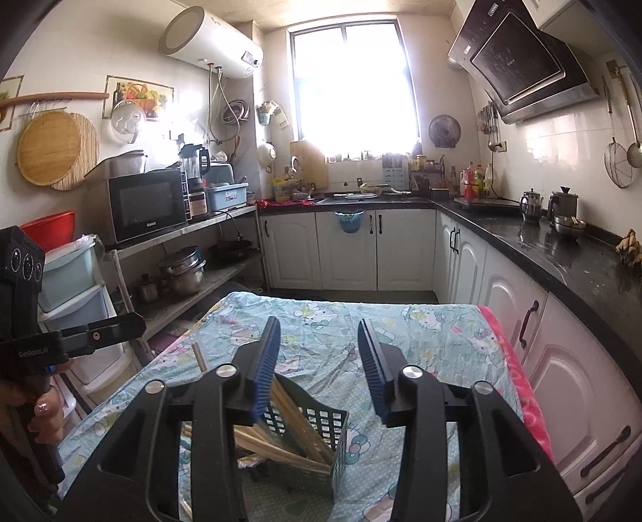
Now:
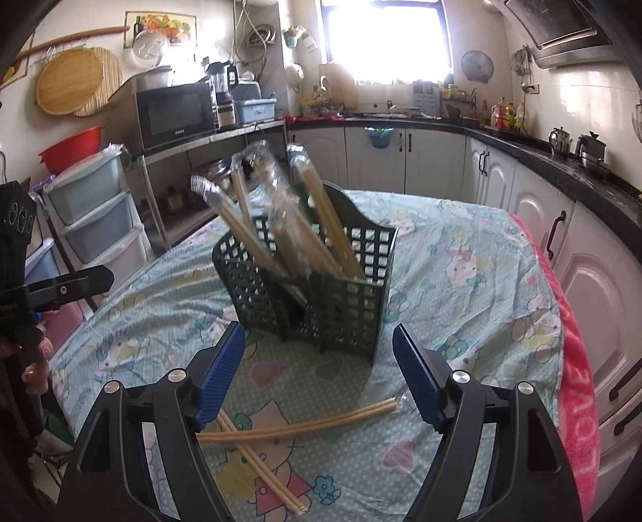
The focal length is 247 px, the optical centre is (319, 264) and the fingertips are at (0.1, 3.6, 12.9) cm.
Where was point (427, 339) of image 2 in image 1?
[385, 477]
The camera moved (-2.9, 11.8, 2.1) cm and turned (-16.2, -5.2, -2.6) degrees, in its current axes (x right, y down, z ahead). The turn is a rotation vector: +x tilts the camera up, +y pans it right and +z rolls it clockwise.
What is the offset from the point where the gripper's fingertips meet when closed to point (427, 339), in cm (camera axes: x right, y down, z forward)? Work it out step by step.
Match in image 1: (385, 477)
Lens distortion: too large to triangulate
Estimated depth ≈ 25.1 cm
Right of the camera ≈ 12.3 cm
Down from the camera ≈ 8.5 cm
Offset = (right, down, depth) - fingertips = (12.3, 8.5, 25.1) - (0.1, 3.6, 12.9) = (12.2, 4.9, 12.2) cm
Is that point where the fingertips would close? no
